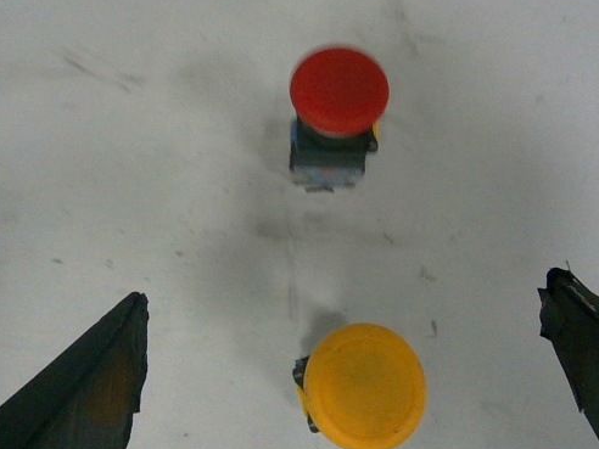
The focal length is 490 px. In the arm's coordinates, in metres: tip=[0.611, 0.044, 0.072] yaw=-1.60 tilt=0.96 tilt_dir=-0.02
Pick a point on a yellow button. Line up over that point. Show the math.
Yellow button: pixel (364, 380)
Where the gripper would land: (311, 338)
Error right in the picture ≈ 0.016 m
Error up in the picture ≈ -0.014 m
Picture right, in the arm's axes = (cos(yaw), sin(yaw)) = (cos(-1.60), sin(-1.60)) = (-0.029, -1.000)
Picture up, in the arm's axes = (-sin(yaw), cos(yaw)) = (1.000, -0.029)
Move = error right * picture right + error up * picture up = 0.016 * (-0.029, -1.000) + (-0.014) * (1.000, -0.029) = (-0.014, -0.016) m
Goal = tip + move = (0.611, 0.044) + (-0.014, -0.016) = (0.597, 0.028) m
Length of the move = sqrt((-0.014)^2 + (-0.016)^2) = 0.021 m
Lined up to begin with (within 0.02 m)? 0.021 >= 0.02, so no
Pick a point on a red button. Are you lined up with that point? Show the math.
Red button: pixel (340, 91)
Where the gripper would land: (311, 338)
Error right in the picture ≈ 0.010 m
Error up in the picture ≈ 0.088 m
Picture right, in the arm's axes = (cos(yaw), sin(yaw)) = (cos(-1.60), sin(-1.60)) = (-0.029, -1.000)
Picture up, in the arm's axes = (-sin(yaw), cos(yaw)) = (1.000, -0.029)
Move = error right * picture right + error up * picture up = 0.010 * (-0.029, -1.000) + 0.088 * (1.000, -0.029) = (0.088, -0.013) m
Goal = tip + move = (0.611, 0.044) + (0.088, -0.013) = (0.699, 0.031) m
Length of the move = sqrt(0.088^2 + (-0.013)^2) = 0.089 m
Lined up (within 0.02 m)? 0.089 >= 0.02, so no
